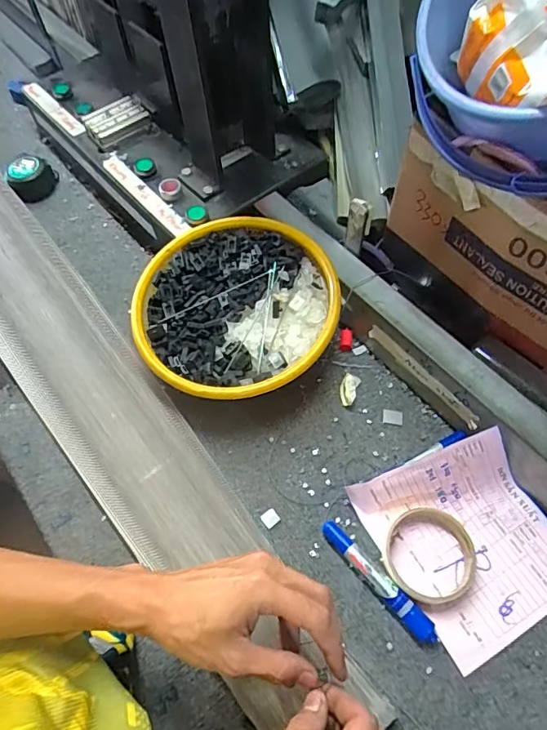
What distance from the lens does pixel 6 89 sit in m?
0.827

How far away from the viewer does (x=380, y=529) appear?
19.55 inches

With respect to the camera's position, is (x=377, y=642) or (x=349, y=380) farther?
(x=349, y=380)

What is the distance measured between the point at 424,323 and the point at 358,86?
34.2 centimetres

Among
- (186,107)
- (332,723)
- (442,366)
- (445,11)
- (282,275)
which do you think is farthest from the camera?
(186,107)

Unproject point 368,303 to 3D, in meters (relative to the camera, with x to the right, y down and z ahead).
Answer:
(0.109, -0.071, 0.549)

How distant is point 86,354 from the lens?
0.578m

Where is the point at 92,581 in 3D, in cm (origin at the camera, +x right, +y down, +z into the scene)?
(-13.0, 15.5, 34.4)

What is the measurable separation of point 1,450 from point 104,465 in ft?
0.431

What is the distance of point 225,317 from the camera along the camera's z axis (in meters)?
0.553

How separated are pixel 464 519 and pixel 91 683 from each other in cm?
36.9

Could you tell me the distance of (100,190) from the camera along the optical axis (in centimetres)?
74.6

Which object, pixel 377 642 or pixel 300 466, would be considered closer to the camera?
pixel 377 642

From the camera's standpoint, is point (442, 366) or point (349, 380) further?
point (349, 380)

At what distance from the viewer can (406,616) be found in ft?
1.444

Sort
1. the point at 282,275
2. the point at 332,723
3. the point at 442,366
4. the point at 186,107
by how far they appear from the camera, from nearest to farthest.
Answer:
the point at 332,723 < the point at 442,366 < the point at 282,275 < the point at 186,107

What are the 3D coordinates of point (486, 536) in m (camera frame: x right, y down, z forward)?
(0.216, 0.173, 0.485)

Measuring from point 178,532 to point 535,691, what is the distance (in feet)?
1.147

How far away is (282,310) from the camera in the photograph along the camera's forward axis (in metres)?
0.550

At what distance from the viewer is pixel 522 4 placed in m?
0.316

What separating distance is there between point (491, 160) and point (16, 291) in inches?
22.40

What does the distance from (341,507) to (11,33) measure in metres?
1.019

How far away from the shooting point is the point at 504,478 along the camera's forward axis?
0.504 m
